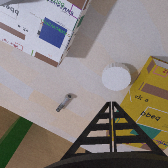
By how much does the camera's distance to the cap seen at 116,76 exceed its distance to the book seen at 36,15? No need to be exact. approximately 47mm
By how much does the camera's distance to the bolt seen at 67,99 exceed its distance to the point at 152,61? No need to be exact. approximately 79mm
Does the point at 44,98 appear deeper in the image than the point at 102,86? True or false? true
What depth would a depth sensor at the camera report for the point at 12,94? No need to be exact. approximately 274mm
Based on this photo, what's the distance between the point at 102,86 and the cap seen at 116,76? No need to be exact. approximately 39mm
